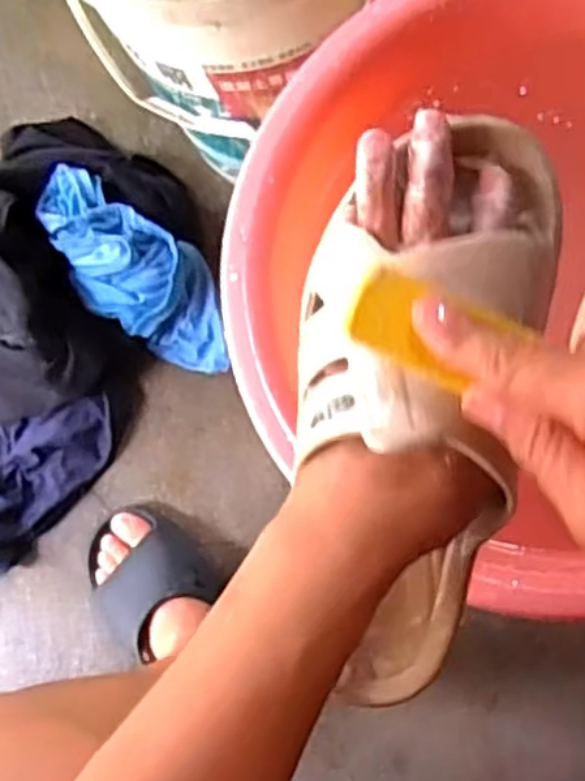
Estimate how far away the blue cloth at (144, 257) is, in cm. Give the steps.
Opposite edges: (37, 206), (226, 345)
True span ≈ 25.3 cm
Span in pixels = √((226 − 37)² + (345 − 206)²) = 235 px
Focal length ≈ 810 px
Distance = focal length × true span / span in pixels = 810 × 25.3 / 235 = 87.2 cm
